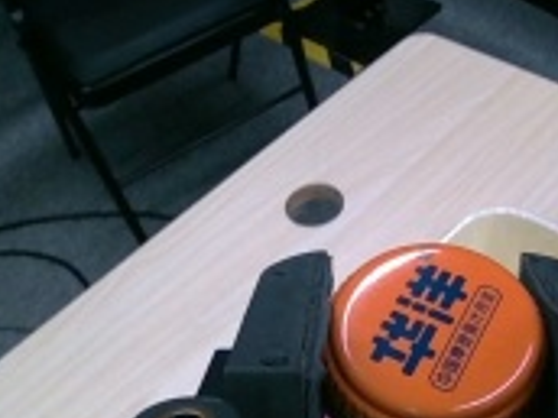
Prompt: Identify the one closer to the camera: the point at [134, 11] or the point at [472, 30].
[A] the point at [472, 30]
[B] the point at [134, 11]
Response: B

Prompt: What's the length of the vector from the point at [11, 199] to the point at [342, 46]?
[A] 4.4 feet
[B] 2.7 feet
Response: B

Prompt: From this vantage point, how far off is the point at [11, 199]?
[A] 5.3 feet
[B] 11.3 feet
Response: A

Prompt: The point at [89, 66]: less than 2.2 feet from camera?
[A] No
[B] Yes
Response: A

